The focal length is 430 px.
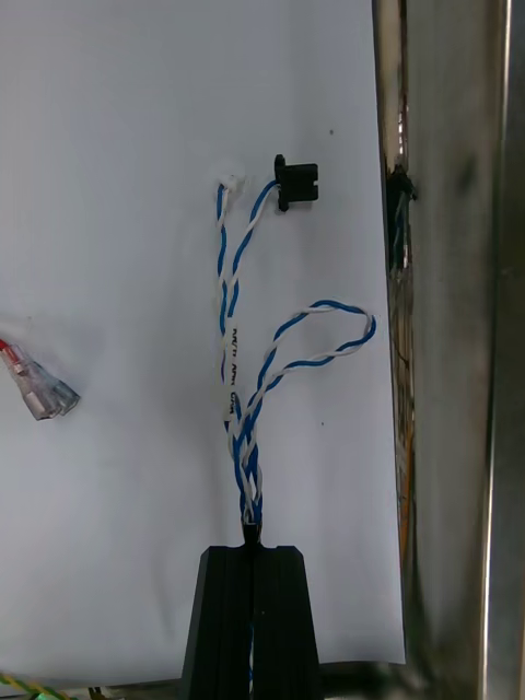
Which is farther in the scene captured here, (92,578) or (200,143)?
(92,578)

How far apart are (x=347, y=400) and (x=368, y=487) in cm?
3.0

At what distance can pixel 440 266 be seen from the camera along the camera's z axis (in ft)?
0.338

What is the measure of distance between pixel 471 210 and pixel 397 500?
0.293 feet

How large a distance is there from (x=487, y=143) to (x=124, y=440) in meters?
0.118

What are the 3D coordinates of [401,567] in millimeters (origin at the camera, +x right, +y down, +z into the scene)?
(49, 72, 141)

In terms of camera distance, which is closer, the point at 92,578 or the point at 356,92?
the point at 356,92

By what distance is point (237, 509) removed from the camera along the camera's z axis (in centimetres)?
13.7

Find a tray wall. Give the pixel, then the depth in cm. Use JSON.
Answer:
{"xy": [438, 328], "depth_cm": 10.8}

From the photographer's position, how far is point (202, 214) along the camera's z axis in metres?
0.113

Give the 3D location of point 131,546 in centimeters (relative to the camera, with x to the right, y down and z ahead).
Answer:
(-4.0, 6.4, 14.0)

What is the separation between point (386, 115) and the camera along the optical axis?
10.6 cm

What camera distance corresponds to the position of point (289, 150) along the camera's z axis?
0.357ft

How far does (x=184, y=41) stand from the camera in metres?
0.102

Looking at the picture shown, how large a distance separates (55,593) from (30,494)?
39 millimetres

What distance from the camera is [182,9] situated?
0.100 metres

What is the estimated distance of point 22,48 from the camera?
102mm
